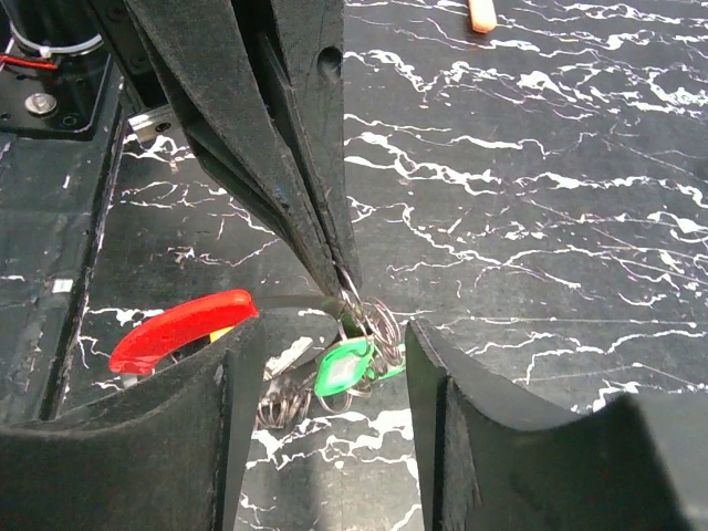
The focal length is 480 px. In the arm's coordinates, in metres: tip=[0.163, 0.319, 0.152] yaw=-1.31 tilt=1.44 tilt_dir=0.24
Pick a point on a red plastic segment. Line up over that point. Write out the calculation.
Red plastic segment: pixel (215, 312)
Where the gripper would land: (317, 375)
Offset right in the picture ≈ -0.039 m
Offset up in the picture ≈ 0.014 m
Picture right, in the arm's axes = (cos(yaw), sin(yaw)) = (cos(-1.31), sin(-1.31)) = (0.258, -0.966)
Picture up, in the arm's axes = (-sin(yaw), cos(yaw)) = (0.966, 0.258)
Move = offset right · picture right + offset up · picture up = -0.039 · (0.258, -0.966) + 0.014 · (0.966, 0.258) = (0.003, 0.041) m
Target = tip + move = (0.163, 0.319) + (0.003, 0.041) = (0.166, 0.360) m
Length of the move = √(0.003² + 0.041²) = 0.041 m
Lined up before the move (within 0.02 m)? 0.041 ≥ 0.02, so no
